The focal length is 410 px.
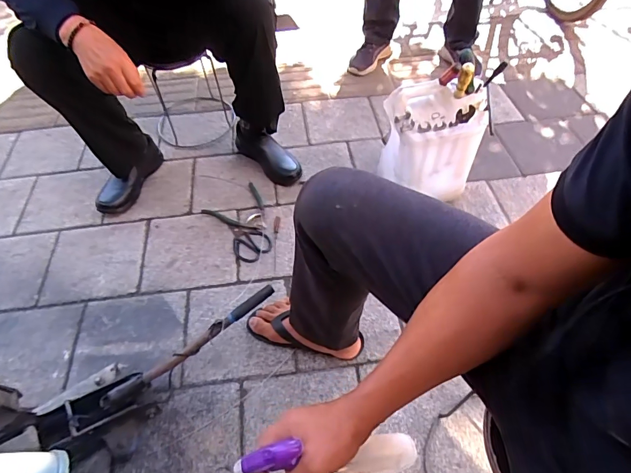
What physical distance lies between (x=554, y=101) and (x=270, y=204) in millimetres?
1080

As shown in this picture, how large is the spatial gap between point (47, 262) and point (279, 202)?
0.639 meters

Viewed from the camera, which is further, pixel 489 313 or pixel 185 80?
pixel 185 80

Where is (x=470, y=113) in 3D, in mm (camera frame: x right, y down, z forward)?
(362, -289, 953)

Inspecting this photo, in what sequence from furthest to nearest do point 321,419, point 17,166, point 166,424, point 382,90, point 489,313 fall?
1. point 382,90
2. point 17,166
3. point 166,424
4. point 321,419
5. point 489,313

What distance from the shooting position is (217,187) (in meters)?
1.243

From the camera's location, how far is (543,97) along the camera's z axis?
146.4 centimetres

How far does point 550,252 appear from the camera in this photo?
0.326 meters

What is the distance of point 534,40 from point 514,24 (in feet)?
0.504

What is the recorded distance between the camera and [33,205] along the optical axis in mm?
1200

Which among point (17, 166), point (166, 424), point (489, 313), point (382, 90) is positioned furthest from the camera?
point (382, 90)

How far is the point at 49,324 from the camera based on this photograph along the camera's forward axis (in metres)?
0.960

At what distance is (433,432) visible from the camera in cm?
80.4

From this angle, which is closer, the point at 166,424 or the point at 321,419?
the point at 321,419

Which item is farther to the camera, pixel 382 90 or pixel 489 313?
pixel 382 90

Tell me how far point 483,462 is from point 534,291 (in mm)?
564

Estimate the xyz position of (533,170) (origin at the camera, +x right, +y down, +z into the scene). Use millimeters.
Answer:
(659, -200, 1230)

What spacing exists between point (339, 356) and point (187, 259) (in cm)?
48.0

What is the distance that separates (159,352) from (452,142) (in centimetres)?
83.8

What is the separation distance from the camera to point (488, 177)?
122.7cm

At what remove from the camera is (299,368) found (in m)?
0.894

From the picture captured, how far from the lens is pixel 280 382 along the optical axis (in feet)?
2.877

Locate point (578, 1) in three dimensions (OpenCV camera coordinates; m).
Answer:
(1.213, -1.083, 1.880)
